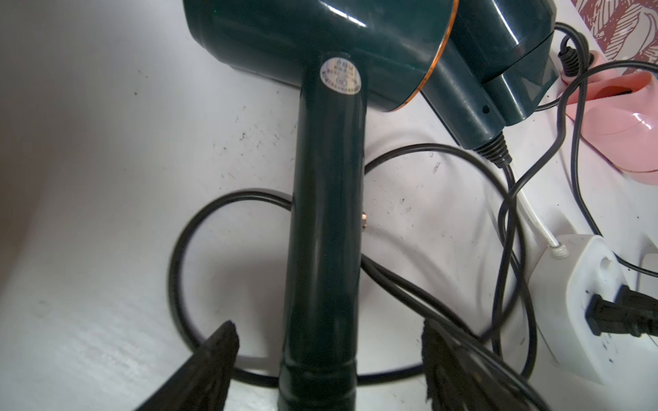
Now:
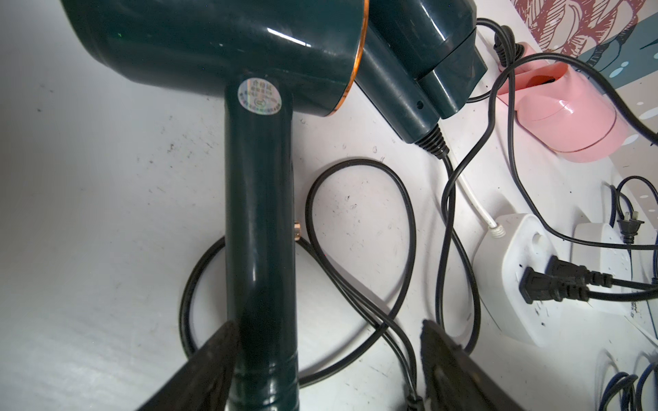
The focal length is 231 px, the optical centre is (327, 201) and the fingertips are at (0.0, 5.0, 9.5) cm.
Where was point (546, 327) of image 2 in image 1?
[614, 364]
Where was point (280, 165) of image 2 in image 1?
[354, 147]
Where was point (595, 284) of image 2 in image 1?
out of view
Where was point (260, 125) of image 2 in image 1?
[338, 105]
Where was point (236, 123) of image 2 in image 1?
[317, 104]
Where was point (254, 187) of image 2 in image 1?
[326, 166]
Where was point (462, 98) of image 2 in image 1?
[531, 104]
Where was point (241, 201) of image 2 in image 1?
[311, 179]
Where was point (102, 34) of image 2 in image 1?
[209, 10]
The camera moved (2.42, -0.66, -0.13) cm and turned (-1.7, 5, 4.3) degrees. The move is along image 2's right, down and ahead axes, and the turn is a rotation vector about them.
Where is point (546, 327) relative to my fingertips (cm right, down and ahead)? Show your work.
Match in image 1: (614, 364)
Lens distortion: small
With the camera's turn undone = (614, 364) rotated by (1.7, -5, -4.3) degrees = (573, 321)
Parallax in x = 573 - 546 = 27 px
Pixels from centre = 573 - 327 = 246 px
Depth = (focal length * move right - pixels from centre * move ahead) / parallax = (231 * 2.42 - 246 * (-0.13)) / 27 = (559.02 - (-31.98)) / 27 = 591 / 27 = 21.9 cm
Right of the camera ≈ 20.8 cm
Down from the camera ≈ 11.3 cm
From the fingertips = (right, down, depth) - fingertips = (20.8, 11.3, 21.9) - (0.0, 5.0, 9.5) = (20.8, 6.3, 12.4) cm
Is that point where the fingertips would close? no
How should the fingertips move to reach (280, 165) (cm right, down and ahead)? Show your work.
Match in image 1: (354, 147)
Lens distortion: small
With the camera's turn undone = (354, 147) rotated by (1.7, -5, -4.3) degrees = (329, 139)
Parallax in x = 329 - 280 = 49 px
Pixels from centre = 329 - 327 = 2 px
Depth = (focal length * move right - pixels from centre * move ahead) / parallax = (231 * 2.42 - 2 * (-0.13)) / 49 = (559.02 - (-0.26)) / 49 = 559.28 / 49 = 11.4 cm
Right of the camera ≈ -2.3 cm
Down from the camera ≈ -1.6 cm
From the fingertips = (right, down, depth) - fingertips = (-2.3, -1.6, 11.4) - (0.0, 5.0, 9.5) = (-2.3, -6.6, 1.9) cm
Is that point where the fingertips would close? no
